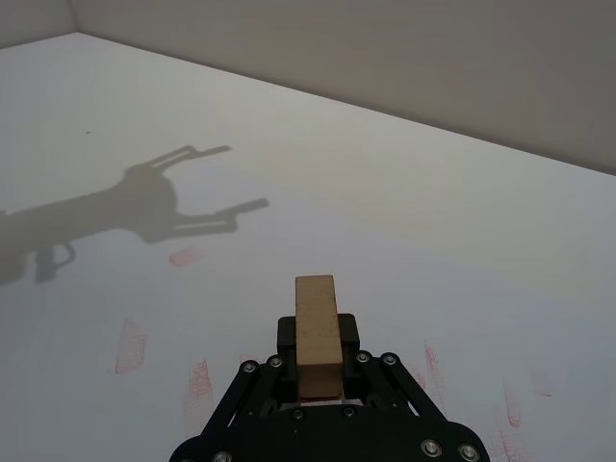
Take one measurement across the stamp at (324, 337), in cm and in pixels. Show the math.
Actual span ≈ 1.8 cm
Endpoints: (296, 339), (341, 337)
Span in pixels = √((341 - 296)² + (339 - 337)²) = 45 px
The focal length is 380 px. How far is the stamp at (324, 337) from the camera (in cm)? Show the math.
Depth = focal length × actual span / span in pixels = 380 × 1.8 / 45 = 15.2 cm
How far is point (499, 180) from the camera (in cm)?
29.2
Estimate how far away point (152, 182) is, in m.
0.293
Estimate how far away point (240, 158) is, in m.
0.317
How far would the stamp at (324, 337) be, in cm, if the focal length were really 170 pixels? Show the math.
Depth = focal length × actual span / span in pixels = 170 × 1.8 / 45 = 6.8 cm
